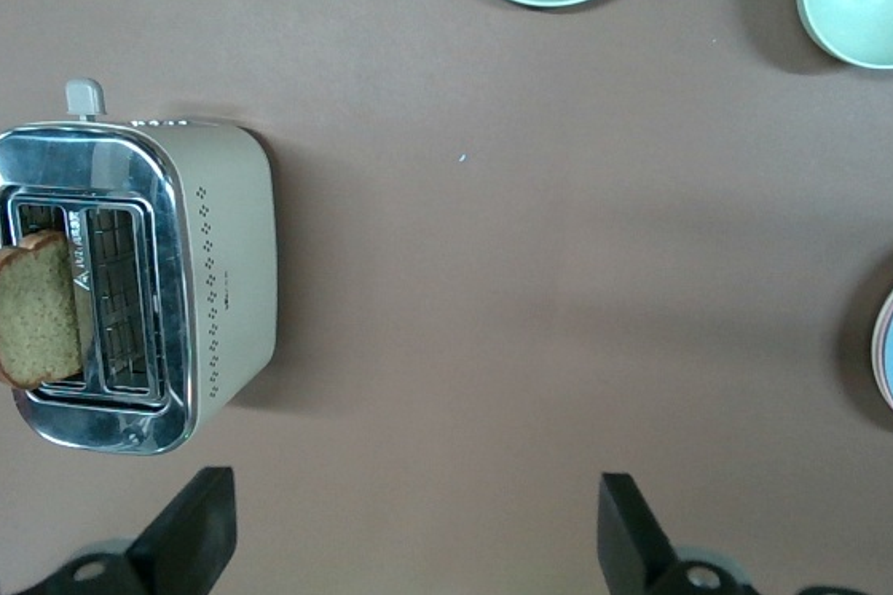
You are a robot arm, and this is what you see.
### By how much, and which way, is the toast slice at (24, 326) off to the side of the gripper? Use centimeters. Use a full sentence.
The off-center distance of the toast slice at (24, 326) from the gripper centerline is 28.7 cm left.

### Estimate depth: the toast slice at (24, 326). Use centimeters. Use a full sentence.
The estimated depth of the toast slice at (24, 326) from the camera is 42.2 cm.

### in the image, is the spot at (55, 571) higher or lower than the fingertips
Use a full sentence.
In the image, the spot at (55, 571) appears lower than the fingertips.

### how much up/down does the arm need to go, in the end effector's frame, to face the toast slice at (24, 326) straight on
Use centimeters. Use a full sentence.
In the end effector frame, the vertical misalignment between the approach axis and the toast slice at (24, 326) is 0.3 cm up.

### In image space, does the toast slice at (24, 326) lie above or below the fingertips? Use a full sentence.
The toast slice at (24, 326) appears above the fingertips in the picture.

